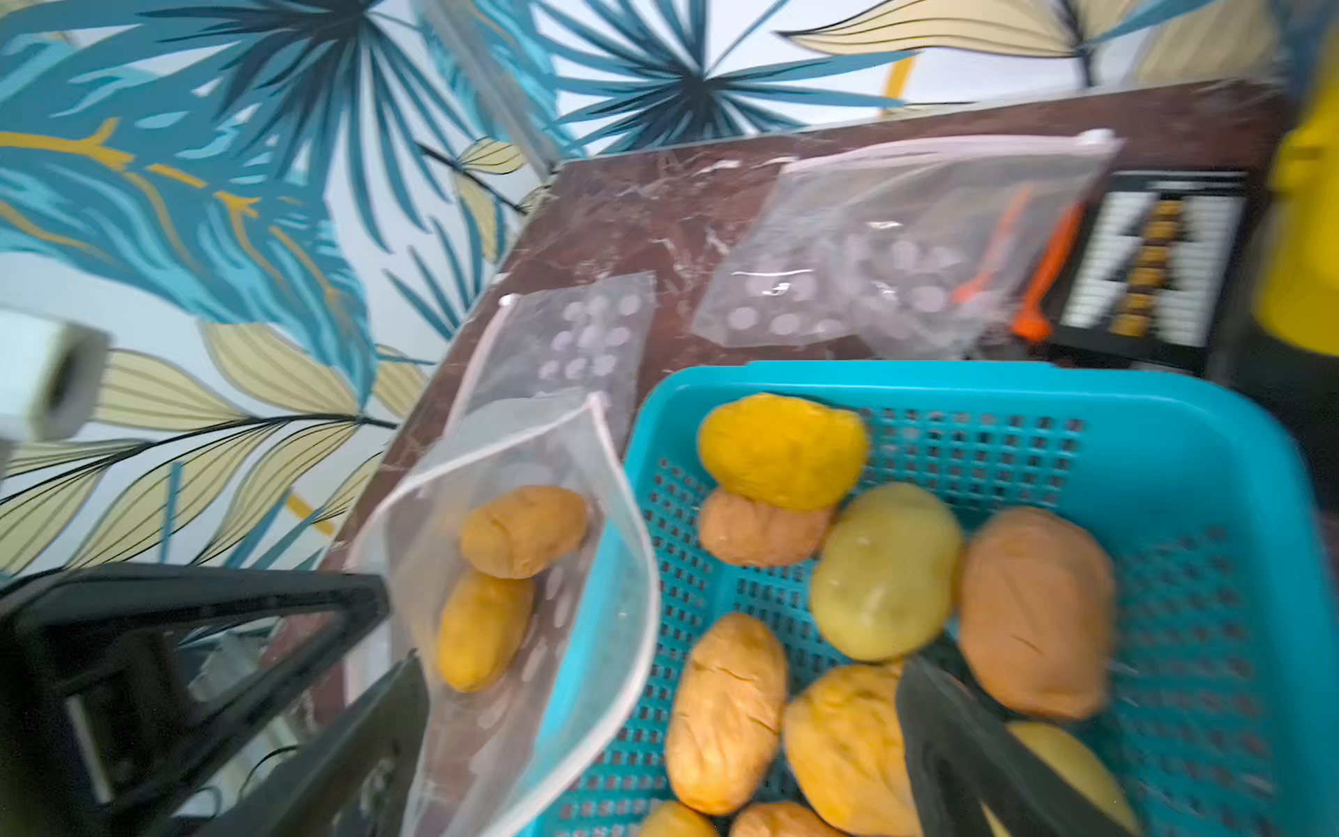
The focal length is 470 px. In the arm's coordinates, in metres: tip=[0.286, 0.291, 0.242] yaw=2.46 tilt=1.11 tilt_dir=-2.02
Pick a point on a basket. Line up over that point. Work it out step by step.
Basket: pixel (1155, 457)
Spot straight below the gripper: (807, 725)
Gap right in the picture ~ 0.160 m
Gap up in the picture ~ 0.084 m
Picture right, in the arm's axes = (cos(yaw), sin(yaw)) = (cos(2.46), sin(2.46)) = (-0.777, 0.630)
Picture up, in the arm's axes = (-sin(yaw), cos(yaw)) = (-0.630, -0.777)
Move = gap right * picture right + gap up * picture up = 0.160 * (-0.777, 0.630) + 0.084 * (-0.630, -0.777) = (-0.177, 0.036) m
New position = tip + move = (0.286, 0.291) + (-0.177, 0.036) = (0.109, 0.327) m
Length of the move = sqrt((-0.177)**2 + 0.036**2) = 0.181 m
Lined up before the move (within 0.02 m)? 0.181 >= 0.02, so no
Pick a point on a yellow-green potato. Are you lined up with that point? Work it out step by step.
Yellow-green potato: pixel (881, 588)
Spot straight below the gripper: (807, 725)
Gap right in the picture ~ 0.046 m
Gap up in the picture ~ 0.054 m
Picture right, in the arm's axes = (cos(yaw), sin(yaw)) = (cos(2.46), sin(2.46)) = (-0.777, 0.630)
Picture up, in the arm's axes = (-sin(yaw), cos(yaw)) = (-0.630, -0.777)
Move = gap right * picture right + gap up * picture up = 0.046 * (-0.777, 0.630) + 0.054 * (-0.630, -0.777) = (-0.070, -0.013) m
New position = tip + move = (0.286, 0.291) + (-0.070, -0.013) = (0.216, 0.278) m
Length of the move = sqrt((-0.070)**2 + (-0.013)**2) = 0.071 m
Lined up (within 0.02 m)? 0.071 >= 0.02, so no
